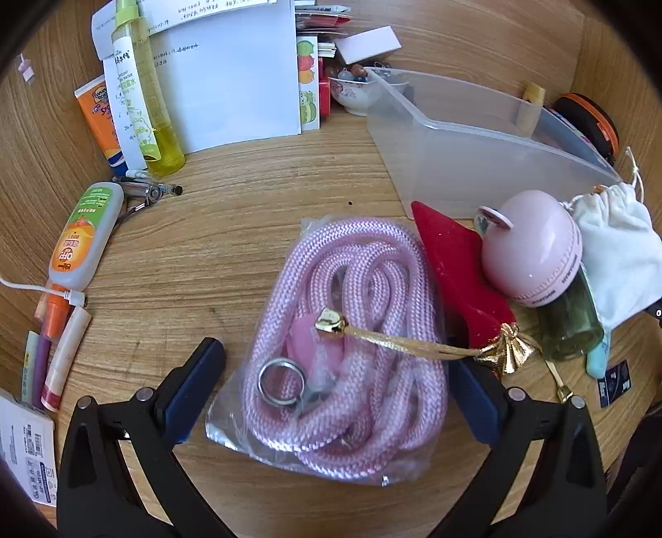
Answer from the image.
camera range gap the point at column 448, row 150 over the point at column 225, row 457 - 0.04 meters
the point at column 310, row 70 depth from viewpoint - 0.20 meters
measured depth of the point at column 388, row 176 - 0.20 meters
distance to the point at column 119, row 216 minus distance to the point at column 430, row 345 - 0.08 meters
the point at column 142, row 371 depth - 0.10 meters
dist the point at column 142, row 371 to the point at column 310, row 70 - 0.28 meters
